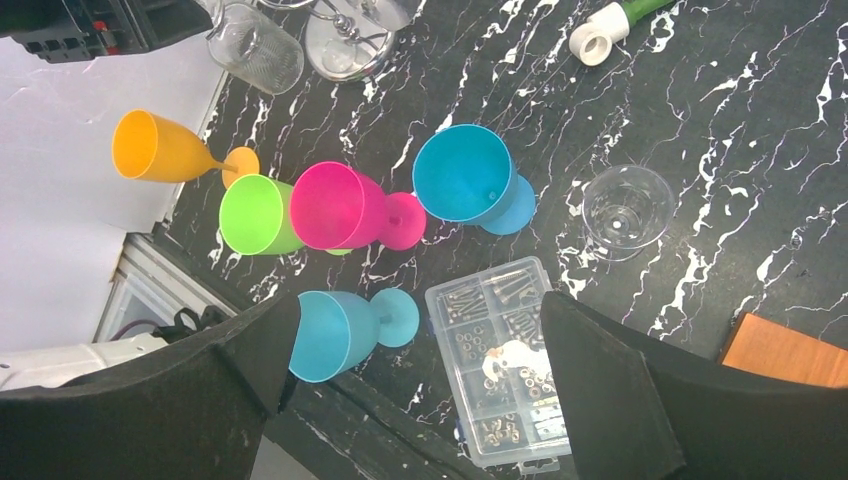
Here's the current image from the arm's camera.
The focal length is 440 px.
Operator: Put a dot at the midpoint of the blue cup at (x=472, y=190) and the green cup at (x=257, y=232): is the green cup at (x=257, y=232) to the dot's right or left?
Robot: Left.
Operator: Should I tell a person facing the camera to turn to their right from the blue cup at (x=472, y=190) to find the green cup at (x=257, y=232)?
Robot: Yes.
